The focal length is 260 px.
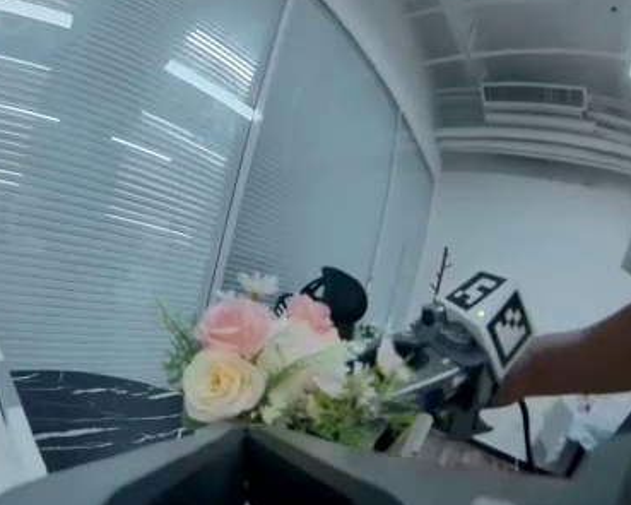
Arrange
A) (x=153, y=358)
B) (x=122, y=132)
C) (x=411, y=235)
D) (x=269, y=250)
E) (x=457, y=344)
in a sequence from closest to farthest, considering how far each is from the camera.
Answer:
1. (x=457, y=344)
2. (x=122, y=132)
3. (x=153, y=358)
4. (x=269, y=250)
5. (x=411, y=235)

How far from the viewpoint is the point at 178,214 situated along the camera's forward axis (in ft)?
2.123

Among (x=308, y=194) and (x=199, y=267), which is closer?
(x=199, y=267)

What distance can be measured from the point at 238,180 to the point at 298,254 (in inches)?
15.92

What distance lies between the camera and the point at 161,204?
604 millimetres

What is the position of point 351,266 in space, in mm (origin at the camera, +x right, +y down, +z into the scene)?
(195, 72, 1442)

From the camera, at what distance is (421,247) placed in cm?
246.8

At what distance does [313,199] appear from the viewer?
112.1cm

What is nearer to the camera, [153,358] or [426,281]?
[153,358]

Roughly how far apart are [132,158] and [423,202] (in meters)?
2.299

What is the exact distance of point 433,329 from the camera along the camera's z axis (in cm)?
25.4

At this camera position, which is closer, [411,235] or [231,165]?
[231,165]

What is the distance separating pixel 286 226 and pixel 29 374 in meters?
0.933

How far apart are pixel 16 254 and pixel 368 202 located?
1.537 metres

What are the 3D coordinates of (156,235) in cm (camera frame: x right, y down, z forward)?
(-41.3, -6.0, 59.9)

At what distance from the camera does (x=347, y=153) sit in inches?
51.14

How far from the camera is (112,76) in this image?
0.458 m

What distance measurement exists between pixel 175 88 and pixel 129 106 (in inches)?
5.80

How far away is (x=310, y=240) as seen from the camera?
112.7 centimetres

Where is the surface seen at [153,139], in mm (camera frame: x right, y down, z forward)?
(-395, -314, 567)

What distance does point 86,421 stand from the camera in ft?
0.896

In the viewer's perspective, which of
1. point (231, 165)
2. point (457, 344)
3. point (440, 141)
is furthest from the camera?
point (440, 141)

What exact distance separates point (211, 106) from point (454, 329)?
802 mm
